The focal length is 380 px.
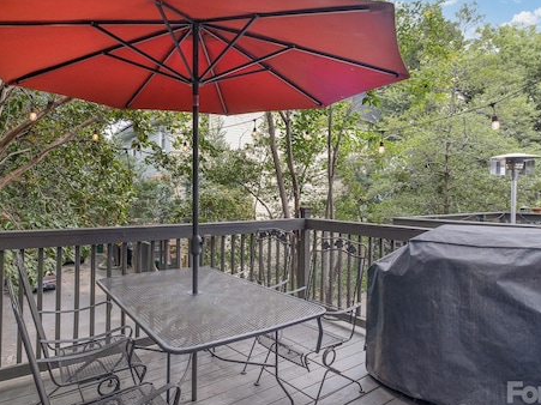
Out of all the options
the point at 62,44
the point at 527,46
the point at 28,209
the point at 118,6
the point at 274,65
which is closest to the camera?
the point at 118,6

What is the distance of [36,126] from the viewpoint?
527 cm

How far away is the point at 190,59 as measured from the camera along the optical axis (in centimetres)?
264

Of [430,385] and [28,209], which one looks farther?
[28,209]

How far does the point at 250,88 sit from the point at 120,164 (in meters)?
4.04

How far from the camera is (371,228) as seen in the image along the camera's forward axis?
3553 millimetres

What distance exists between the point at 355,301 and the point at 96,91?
2586 mm

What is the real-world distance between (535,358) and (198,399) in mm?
1880

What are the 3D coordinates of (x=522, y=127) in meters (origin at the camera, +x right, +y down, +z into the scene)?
(7.48, -2.25, 11.95)

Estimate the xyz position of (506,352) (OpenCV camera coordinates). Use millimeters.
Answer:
(1208, 772, 2073)

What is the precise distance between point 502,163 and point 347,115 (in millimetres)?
3120

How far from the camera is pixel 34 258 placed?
5776 mm

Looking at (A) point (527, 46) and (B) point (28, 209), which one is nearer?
(B) point (28, 209)

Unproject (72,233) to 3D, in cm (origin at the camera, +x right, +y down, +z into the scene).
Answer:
(-144, 22, 271)

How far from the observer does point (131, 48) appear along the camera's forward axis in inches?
81.6

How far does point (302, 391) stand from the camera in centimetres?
259

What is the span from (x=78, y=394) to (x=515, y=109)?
42.0 ft

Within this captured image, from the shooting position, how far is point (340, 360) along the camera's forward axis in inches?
122

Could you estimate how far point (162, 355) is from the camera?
3088 millimetres

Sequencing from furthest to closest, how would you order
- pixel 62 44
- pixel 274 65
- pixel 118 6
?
pixel 274 65
pixel 62 44
pixel 118 6

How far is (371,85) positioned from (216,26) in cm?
114

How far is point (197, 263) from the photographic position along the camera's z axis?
2.31 meters

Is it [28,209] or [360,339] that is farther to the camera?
[28,209]
